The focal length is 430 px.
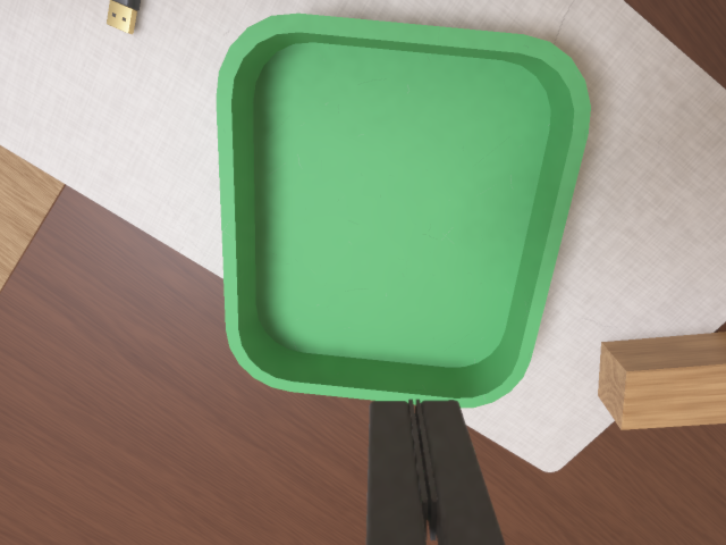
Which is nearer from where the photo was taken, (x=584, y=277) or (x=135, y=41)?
(x=135, y=41)

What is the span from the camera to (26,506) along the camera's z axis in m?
0.377

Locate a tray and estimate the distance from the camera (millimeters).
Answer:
(393, 203), 255 millimeters

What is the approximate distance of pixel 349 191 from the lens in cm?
25.4

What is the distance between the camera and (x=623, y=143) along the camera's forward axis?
9.26 inches

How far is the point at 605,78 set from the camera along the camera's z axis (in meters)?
0.225

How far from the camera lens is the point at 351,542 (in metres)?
0.365

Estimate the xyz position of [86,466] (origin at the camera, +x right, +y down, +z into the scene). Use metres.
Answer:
(-0.221, 0.155, 0.355)

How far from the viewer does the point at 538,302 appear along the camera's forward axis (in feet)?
0.768

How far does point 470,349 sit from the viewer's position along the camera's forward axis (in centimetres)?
28.5

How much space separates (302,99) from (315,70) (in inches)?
0.64

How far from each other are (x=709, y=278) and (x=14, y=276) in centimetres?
44.8

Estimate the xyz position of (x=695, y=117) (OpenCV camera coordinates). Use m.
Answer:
(0.181, -0.084, 0.228)

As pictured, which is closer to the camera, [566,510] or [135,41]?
[135,41]

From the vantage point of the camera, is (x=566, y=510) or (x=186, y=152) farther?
(x=566, y=510)

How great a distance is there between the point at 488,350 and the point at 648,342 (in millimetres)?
101

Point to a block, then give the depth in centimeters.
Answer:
[703,379], 24.4 centimeters

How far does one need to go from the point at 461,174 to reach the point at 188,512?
0.347m

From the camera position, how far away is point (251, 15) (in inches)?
8.99
